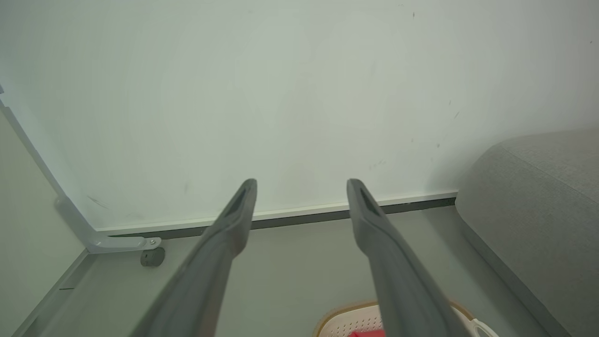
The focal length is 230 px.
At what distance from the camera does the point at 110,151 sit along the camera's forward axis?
1.889 feet

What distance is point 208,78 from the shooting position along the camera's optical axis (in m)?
0.51

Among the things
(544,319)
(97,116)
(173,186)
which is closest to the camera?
(544,319)

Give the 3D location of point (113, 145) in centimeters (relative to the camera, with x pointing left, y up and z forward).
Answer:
(48.8, 8.4, 56.9)

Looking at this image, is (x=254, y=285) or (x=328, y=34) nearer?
(x=328, y=34)

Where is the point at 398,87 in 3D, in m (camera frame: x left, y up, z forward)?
(-0.247, 0.229, 0.568)

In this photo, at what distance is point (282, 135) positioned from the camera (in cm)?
60.2

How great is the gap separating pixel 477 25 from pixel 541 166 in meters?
0.35

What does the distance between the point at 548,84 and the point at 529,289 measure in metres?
0.57

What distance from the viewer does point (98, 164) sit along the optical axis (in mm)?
591

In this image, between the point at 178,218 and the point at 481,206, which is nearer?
the point at 481,206

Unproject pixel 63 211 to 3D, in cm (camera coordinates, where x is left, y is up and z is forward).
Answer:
(63.3, -9.2, 56.8)

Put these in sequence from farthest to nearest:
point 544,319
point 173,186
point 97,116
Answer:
1. point 173,186
2. point 97,116
3. point 544,319

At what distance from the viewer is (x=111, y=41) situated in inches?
17.82

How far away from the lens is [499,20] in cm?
50.4

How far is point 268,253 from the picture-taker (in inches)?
26.95

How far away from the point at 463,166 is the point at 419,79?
351 mm

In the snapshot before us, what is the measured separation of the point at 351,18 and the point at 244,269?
27.03 inches

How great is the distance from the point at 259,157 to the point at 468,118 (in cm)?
60.5

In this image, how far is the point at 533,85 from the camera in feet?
1.96

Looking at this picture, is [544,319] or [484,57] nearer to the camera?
[544,319]

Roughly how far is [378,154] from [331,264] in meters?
0.35

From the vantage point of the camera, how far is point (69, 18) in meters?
0.42
